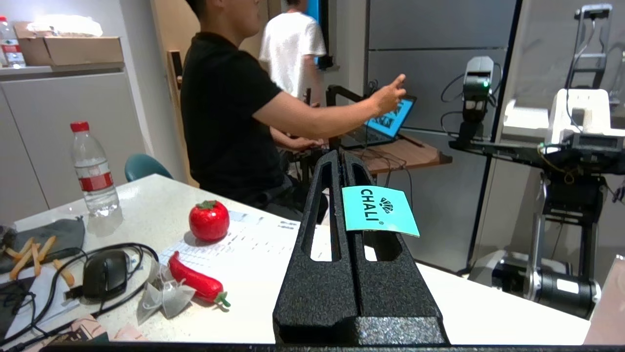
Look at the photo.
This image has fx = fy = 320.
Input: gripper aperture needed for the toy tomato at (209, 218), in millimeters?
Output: Maybe 72 mm.
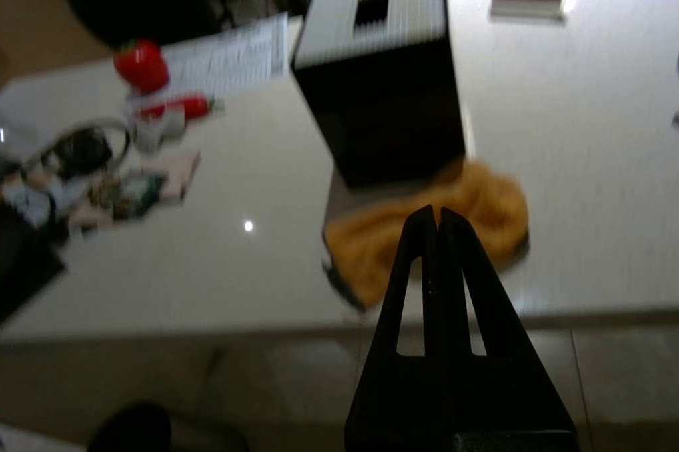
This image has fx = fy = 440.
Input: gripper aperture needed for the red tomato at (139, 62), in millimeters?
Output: Maybe 71 mm.
